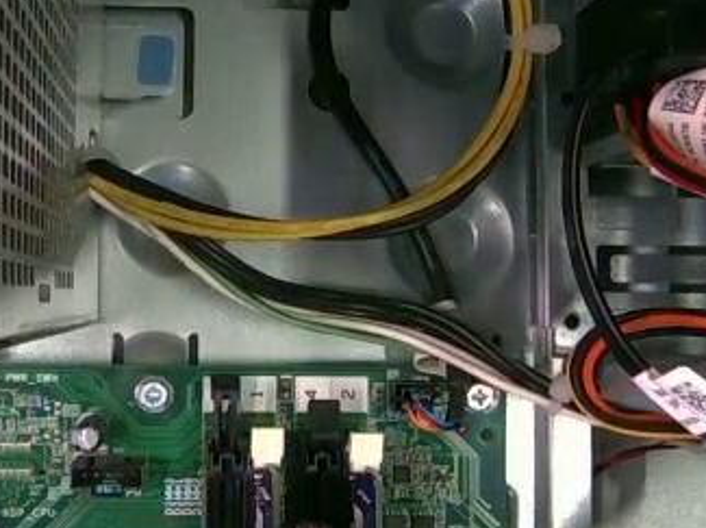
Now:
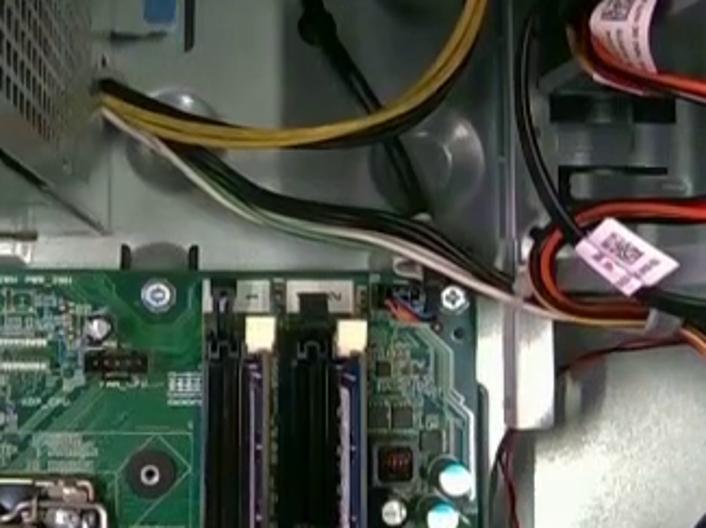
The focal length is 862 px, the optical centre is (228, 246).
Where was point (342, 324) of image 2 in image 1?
[356, 437]
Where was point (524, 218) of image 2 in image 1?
[558, 303]
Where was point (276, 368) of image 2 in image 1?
[284, 478]
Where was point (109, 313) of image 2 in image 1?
[99, 415]
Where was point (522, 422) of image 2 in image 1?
out of view
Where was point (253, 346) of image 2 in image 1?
[259, 461]
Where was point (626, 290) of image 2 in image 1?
[693, 430]
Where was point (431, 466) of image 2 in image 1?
out of view
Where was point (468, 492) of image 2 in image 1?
out of view
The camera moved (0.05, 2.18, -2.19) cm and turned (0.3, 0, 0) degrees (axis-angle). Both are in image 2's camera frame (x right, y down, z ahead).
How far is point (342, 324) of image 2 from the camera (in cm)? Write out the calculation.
Match in image 1: (356, 437)
Lens distortion: small
With the camera's turn undone = (356, 437) rotated by (-0.3, 0, 0) degrees = (356, 442)
Parallax in y = 442 - 324 = 118 px
Pixels from centre = 442 - 246 = 196 px
Depth = (focal length × move down - pixels from centre × move ahead) / parallax = (862 × 2.18 - 196 × (-2.19)) / 118 = (1879.16 - (-429.24)) / 118 = 2308.4 / 118 = 19.6 cm
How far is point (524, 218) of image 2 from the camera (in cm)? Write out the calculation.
Match in image 1: (558, 303)
Lens distortion: small
With the camera's turn undone = (558, 303) rotated by (-0.3, 0, 0) degrees = (558, 308)
Parallax in y = 308 - 218 = 90 px
Pixels from centre = 308 - 246 = 62 px
Depth = (focal length × move down - pixels from centre × move ahead) / parallax = (862 × 2.18 - 62 × (-2.19)) / 90 = (1879.16 - (-135.78)) / 90 = 2014.94 / 90 = 22.4 cm
